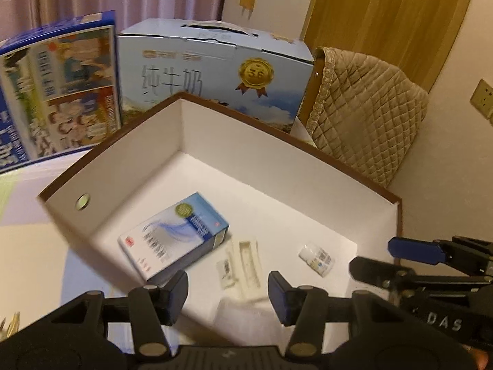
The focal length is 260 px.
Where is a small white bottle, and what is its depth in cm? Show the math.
Pixel: (316, 258)
Edges: (309, 267), (324, 250)
Span in pixels = √((324 − 309)² + (267 − 250)²) = 23 px
Physical span ≈ 2.9 cm
Depth = focal length × physical span ÷ span in pixels = 260 × 2.9 ÷ 23 = 32.8 cm
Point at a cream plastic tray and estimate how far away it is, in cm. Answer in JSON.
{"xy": [243, 266], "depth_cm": 29.1}
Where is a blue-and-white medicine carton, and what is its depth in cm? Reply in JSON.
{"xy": [173, 236], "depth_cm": 28.3}
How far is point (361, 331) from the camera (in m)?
0.063
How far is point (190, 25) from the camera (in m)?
0.304
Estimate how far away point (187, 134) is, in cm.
38.6
